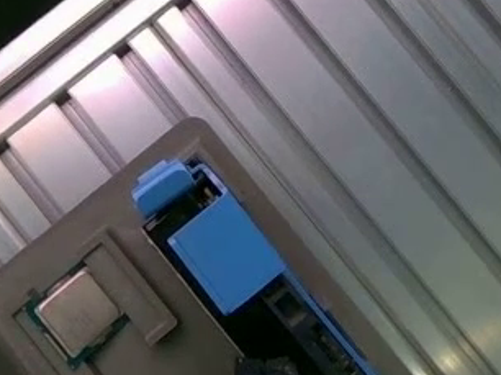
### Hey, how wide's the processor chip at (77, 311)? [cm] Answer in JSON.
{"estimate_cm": 3.1}

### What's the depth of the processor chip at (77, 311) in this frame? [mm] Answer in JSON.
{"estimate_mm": 306}

